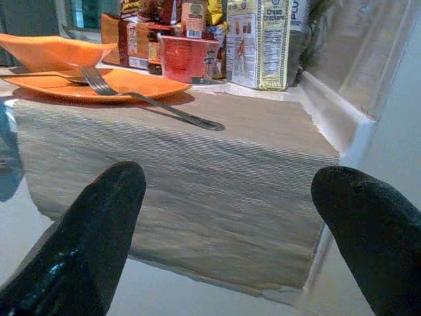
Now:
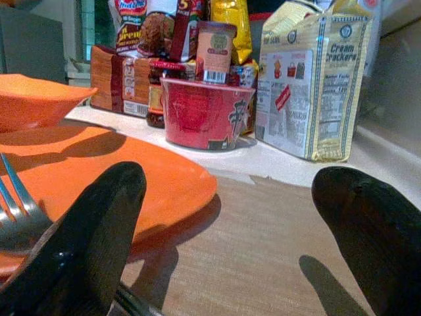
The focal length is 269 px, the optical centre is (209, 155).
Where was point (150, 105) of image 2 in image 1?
[150, 58]
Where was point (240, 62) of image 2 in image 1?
[213, 23]
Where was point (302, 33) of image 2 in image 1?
[249, 1]
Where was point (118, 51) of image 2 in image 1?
[122, 17]
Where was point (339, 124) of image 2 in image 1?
[277, 64]
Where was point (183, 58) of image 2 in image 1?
[172, 22]
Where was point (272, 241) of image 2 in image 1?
[216, 106]
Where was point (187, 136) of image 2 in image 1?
[177, 74]
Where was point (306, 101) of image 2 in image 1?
[253, 49]
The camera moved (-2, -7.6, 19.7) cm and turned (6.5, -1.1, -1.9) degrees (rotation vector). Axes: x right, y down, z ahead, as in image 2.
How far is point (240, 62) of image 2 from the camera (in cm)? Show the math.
Match in image 1: (213, 23)
Lens distortion: small
With the camera's turn undone = (213, 23) rotated by (-6.5, 1.1, 1.9) degrees = (222, 59)
Parallax in x = 222 - 240 = -18 px
Pixels from centre = 222 - 209 = 13 px
Depth = (focal length * move right - pixels from centre * move ahead) / parallax = (269 * (-2) - 13 * 19.7) / (-18) = (-538 - 256.1) / (-18) = -794.1 / (-18) = 44.1 cm
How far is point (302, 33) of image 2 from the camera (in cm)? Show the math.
Match in image 1: (249, 1)
Lens distortion: small
With the camera's turn undone = (249, 1) rotated by (-6.5, 1.1, 1.9) degrees = (256, 40)
Parallax in x = 256 - 302 = -46 px
Pixels from centre = 256 - 209 = 47 px
Depth = (focal length * move right - pixels from centre * move ahead) / parallax = (269 * (-2) - 47 * 19.7) / (-46) = (-538 - 925.9) / (-46) = -1463.9 / (-46) = 31.8 cm
